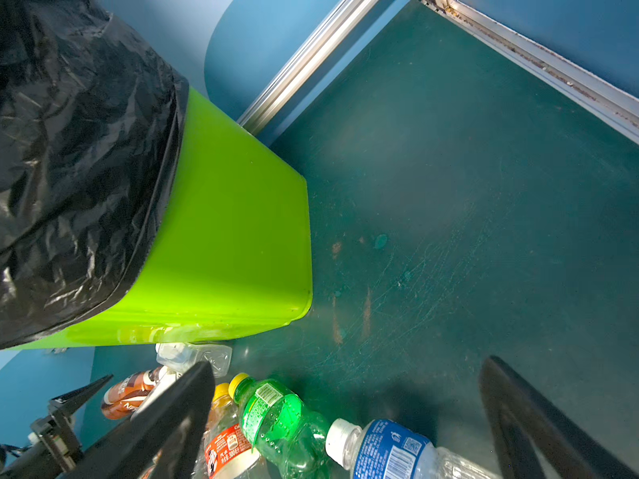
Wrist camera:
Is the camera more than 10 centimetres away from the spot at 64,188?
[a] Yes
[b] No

a

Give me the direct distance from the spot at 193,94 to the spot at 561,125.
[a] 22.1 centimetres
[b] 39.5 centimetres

b

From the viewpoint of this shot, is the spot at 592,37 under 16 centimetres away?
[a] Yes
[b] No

b

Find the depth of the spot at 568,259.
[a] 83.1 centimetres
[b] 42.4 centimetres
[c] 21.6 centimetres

c

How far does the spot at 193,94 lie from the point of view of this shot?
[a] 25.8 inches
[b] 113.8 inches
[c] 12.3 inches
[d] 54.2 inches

c

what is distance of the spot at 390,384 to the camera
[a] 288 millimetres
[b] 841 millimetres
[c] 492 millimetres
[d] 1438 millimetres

a

